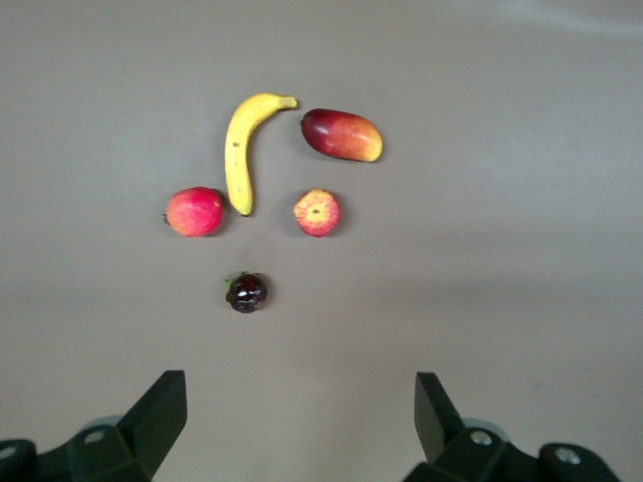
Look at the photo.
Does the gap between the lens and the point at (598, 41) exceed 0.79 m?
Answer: No
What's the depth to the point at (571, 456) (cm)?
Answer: 9.4 cm
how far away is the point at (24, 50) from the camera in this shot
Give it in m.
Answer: 0.594 m
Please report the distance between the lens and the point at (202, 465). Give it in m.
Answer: 0.683 m
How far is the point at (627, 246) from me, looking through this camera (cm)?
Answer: 60.8 cm
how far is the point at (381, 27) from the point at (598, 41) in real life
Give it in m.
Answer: 0.320 m
